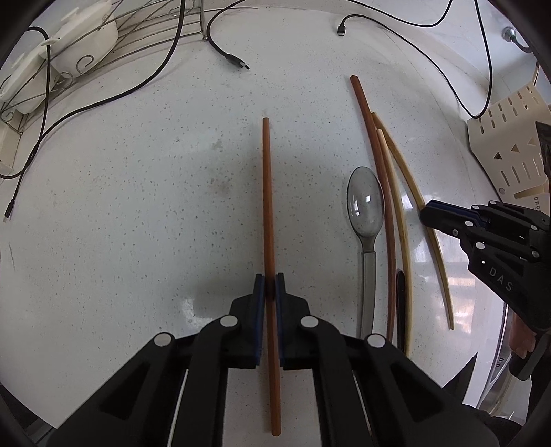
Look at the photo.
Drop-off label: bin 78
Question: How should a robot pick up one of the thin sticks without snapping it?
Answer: Grip it gently near the middle and lift it straight up.

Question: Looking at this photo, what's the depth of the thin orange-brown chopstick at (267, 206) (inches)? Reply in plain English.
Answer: Seen from the camera, the thin orange-brown chopstick at (267, 206) lies at a depth of 5.4 inches.

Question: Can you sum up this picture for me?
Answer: A gripper is over a brown stick on a white tabletop, with more utensils, black cables and a second gripper off to the right.

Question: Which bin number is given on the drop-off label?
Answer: Bin 78

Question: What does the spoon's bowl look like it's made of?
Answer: It looks like shiny metal.

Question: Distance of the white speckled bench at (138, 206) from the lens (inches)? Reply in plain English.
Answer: The white speckled bench at (138, 206) lies at roughly 4.9 inches from the camera.

